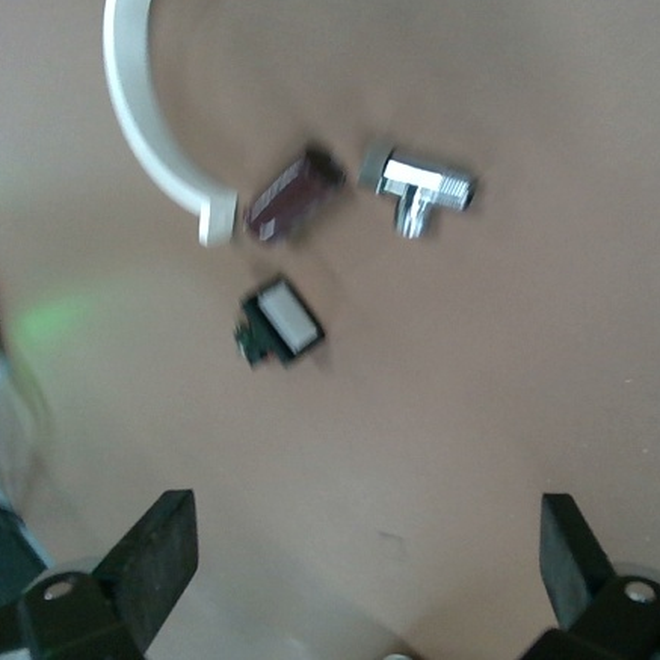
1. If the camera image is displayed rotated a half-turn, which side, right or left, would the metal fitting at (419, 186) be on relative to the black switch at (280, 325)?
left
2. Which edge should a side-to-side scan start from, left or right, if the black switch at (280, 325) is meant to come after the metal fitting at (419, 186)?
right
